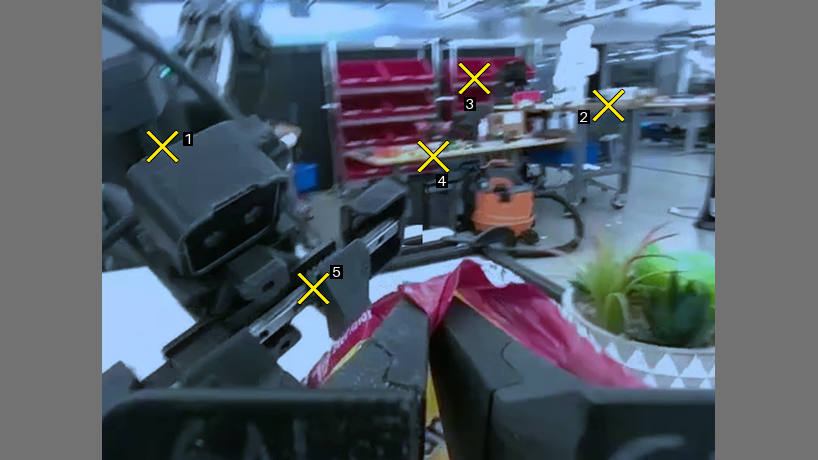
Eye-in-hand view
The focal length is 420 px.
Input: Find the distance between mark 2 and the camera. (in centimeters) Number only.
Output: 351
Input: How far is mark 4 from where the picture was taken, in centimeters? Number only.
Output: 320
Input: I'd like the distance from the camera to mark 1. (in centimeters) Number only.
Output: 18
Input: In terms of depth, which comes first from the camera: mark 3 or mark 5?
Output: mark 5
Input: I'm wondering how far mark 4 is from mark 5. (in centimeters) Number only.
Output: 307
